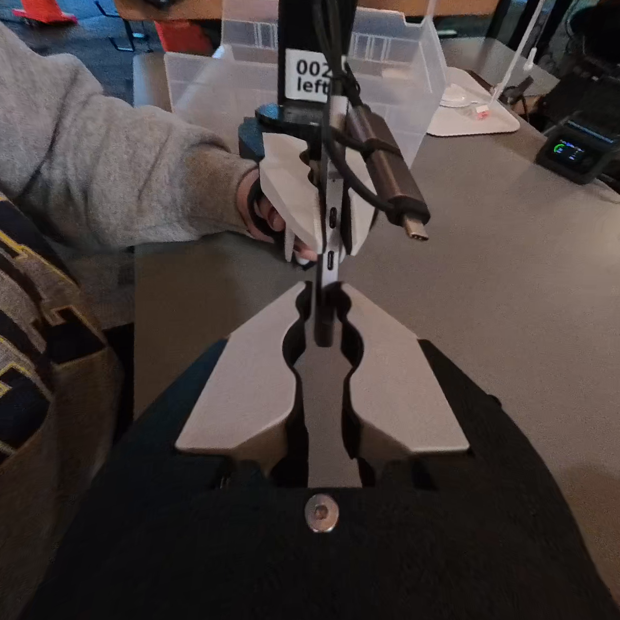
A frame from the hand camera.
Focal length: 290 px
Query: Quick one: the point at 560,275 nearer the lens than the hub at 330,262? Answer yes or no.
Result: no
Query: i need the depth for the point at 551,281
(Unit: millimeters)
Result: That's 280 millimeters.
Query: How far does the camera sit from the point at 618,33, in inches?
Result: Approximately 60.3 inches.
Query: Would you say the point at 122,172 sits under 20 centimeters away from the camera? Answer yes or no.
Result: no
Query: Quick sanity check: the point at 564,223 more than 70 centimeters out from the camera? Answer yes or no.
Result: no
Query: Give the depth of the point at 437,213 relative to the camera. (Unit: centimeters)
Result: Estimated at 33.0 centimeters.
